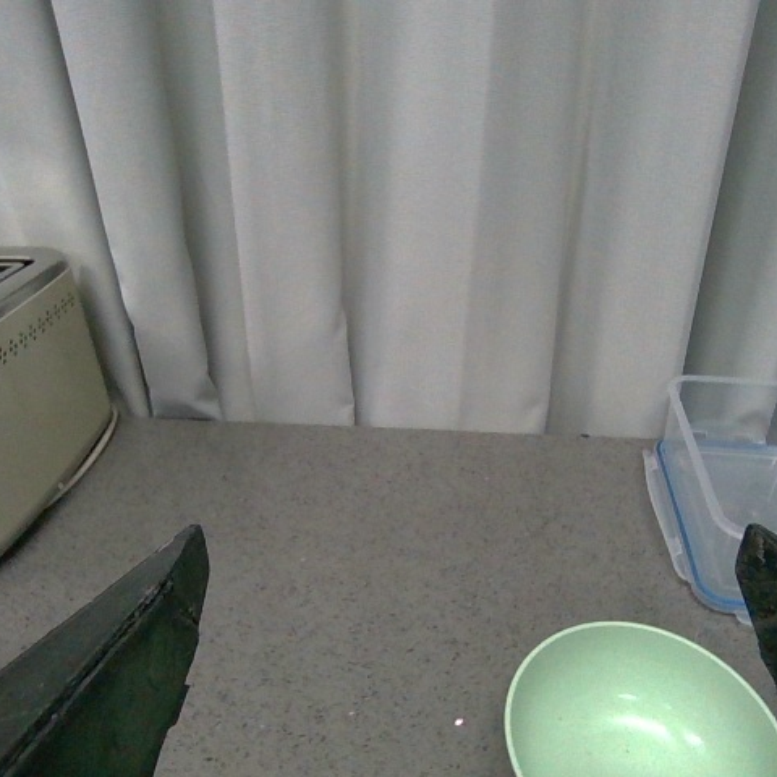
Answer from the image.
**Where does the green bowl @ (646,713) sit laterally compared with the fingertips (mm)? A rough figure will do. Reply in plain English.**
Best guess: 129 mm right.

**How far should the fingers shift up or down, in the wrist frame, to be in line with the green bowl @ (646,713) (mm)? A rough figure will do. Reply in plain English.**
Around 269 mm down, I think.

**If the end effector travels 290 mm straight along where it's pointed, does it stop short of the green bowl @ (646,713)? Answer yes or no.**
No.

